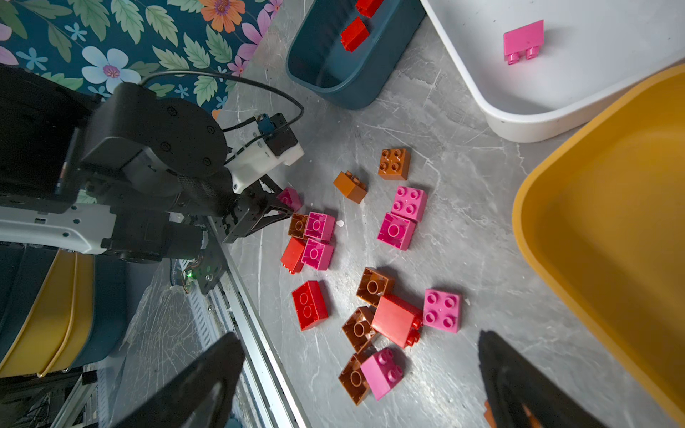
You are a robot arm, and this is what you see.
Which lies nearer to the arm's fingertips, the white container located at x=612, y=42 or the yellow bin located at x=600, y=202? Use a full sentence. In the comparison of the white container and the yellow bin located at x=600, y=202, the gripper's nearest is the yellow bin.
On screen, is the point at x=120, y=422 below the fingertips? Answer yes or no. Yes.
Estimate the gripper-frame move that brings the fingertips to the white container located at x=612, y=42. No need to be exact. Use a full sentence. The fingertips will meet the white container located at x=612, y=42 after a gripper-frame move of 23 cm to the right, 12 cm up and 20 cm forward.
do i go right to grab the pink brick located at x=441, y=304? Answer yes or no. yes
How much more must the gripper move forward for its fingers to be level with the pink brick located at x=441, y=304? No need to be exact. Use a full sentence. The approach depth from the fingertips to the pink brick located at x=441, y=304 is about 11 cm.
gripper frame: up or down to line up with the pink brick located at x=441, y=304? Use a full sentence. In the gripper's own frame, the vertical direction toward the pink brick located at x=441, y=304 is down.
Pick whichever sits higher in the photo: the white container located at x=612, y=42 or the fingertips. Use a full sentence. In the photo, the white container located at x=612, y=42 appears higher than the fingertips.
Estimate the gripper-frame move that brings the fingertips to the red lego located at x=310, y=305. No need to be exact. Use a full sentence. The fingertips will meet the red lego located at x=310, y=305 after a gripper-frame move of 6 cm to the left, 15 cm down and 16 cm forward.
